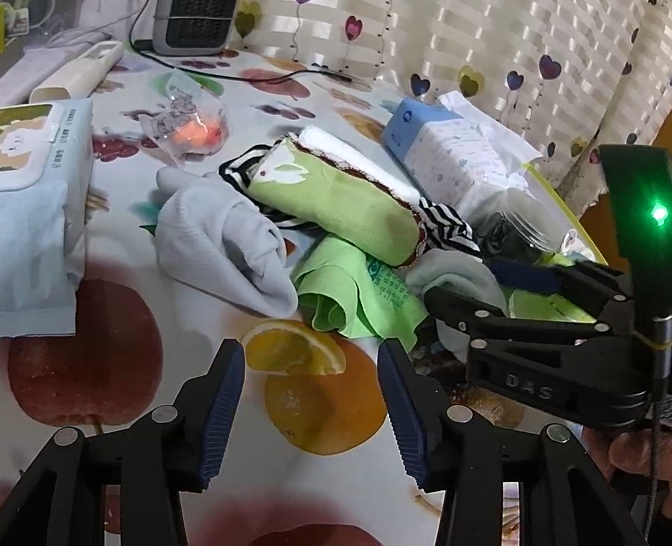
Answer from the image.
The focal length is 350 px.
Camera-to-point (347, 95) range? As far as I can tell, point (347, 95) is 458 mm from the camera.
Along the viewing direction, how far away is point (138, 401)? Along the camera's viewing axis, point (138, 401) is 126 mm out.
Which is at a greater distance from the camera, point (65, 359) or point (51, 425)? Of point (65, 359) and point (51, 425), the more remote from the camera is point (65, 359).
Depth reading at point (542, 339)? Point (542, 339) appears at a camera distance of 137 mm.
